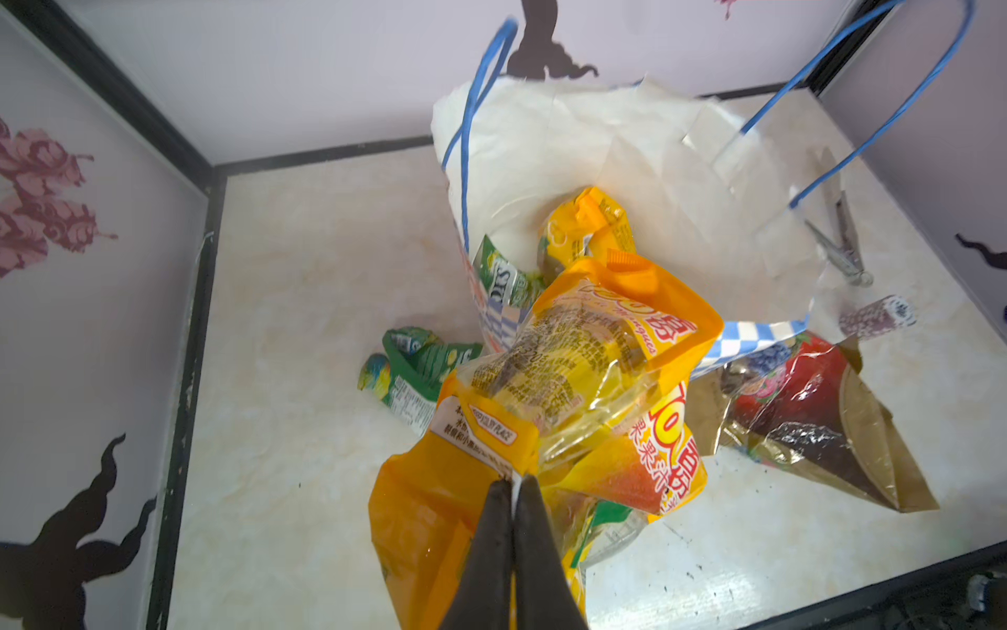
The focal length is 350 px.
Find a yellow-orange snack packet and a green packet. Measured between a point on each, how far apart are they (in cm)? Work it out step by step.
Yellow-orange snack packet: pixel (585, 228), depth ≈ 43.7 cm
Green packet: pixel (404, 375), depth ≈ 41.1 cm
Difference across the image ≈ 27.3 cm
Depth difference = 43.7 - 41.1 = 2.6 cm
Straight-line distance = √(difference across the image² + depth difference²) = √(27.3² + 2.6²) = 27.4 cm
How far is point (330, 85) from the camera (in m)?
0.542
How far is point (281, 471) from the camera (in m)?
0.417
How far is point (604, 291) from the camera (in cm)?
14.5
